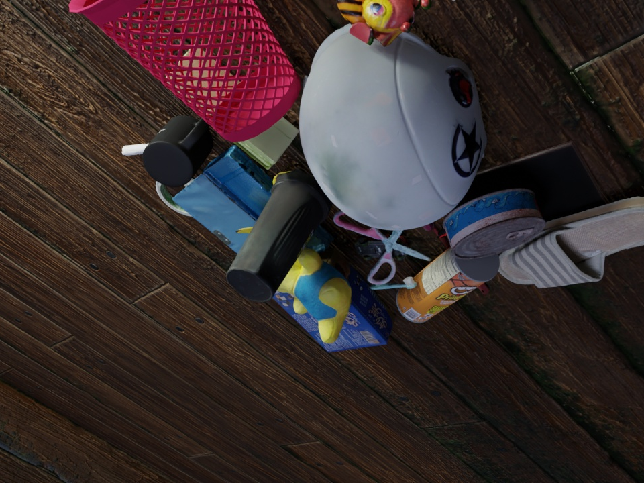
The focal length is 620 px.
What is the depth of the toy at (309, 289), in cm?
100.7
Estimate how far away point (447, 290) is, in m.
0.935
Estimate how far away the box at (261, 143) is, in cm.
87.2
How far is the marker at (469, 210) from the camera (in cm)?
89.9
